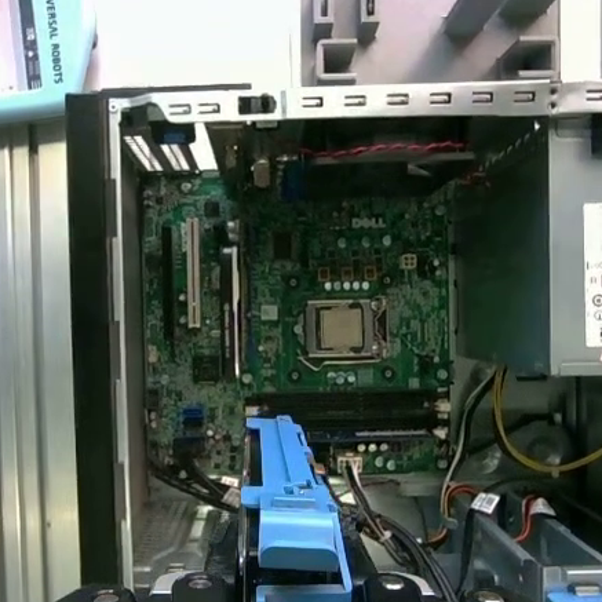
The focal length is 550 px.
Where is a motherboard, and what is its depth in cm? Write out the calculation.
Position in the image: (299, 307)
Opposite edges: (146, 324), (448, 324)
Apparent span = 448 - 146 = 302 px
Actual span ~ 24.2 cm
Depth = focal length * actual span / apparent span = 550 * 24.2 / 302 = 44.1 cm
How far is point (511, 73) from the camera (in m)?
0.42
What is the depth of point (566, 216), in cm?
29.3
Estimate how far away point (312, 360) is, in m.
0.44
